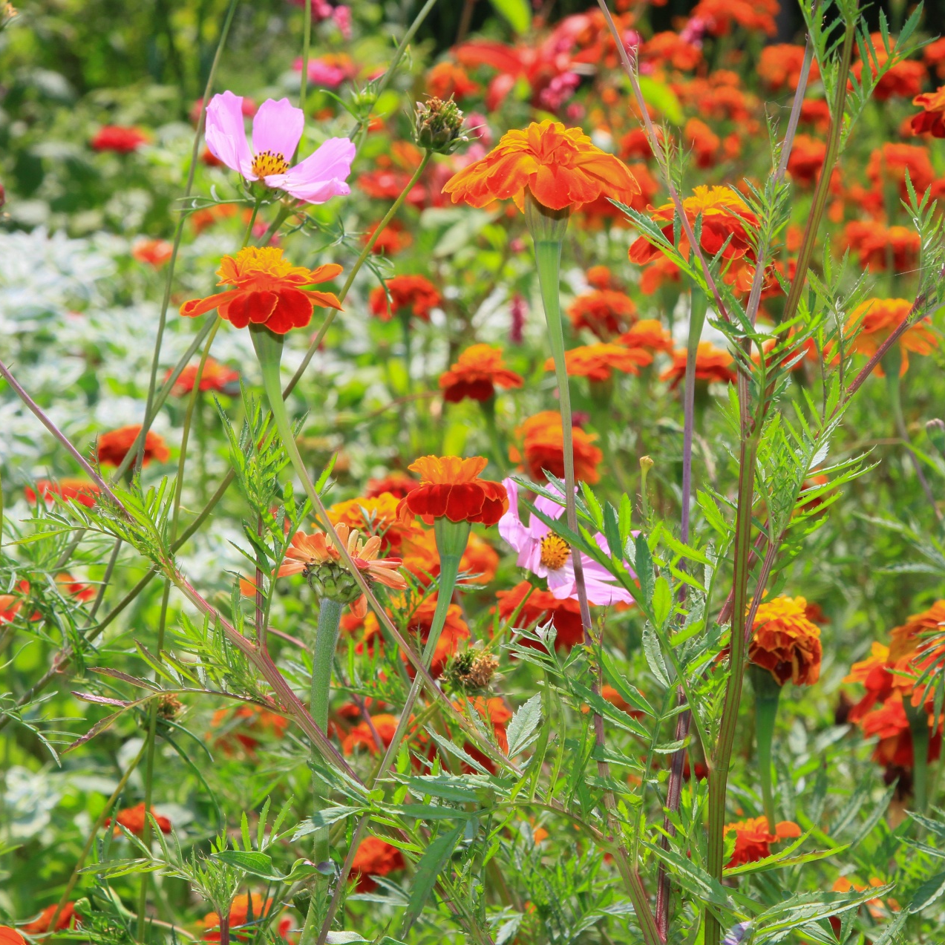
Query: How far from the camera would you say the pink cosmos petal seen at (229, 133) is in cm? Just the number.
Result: 55.7
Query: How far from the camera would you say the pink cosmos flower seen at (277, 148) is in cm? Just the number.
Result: 57.8
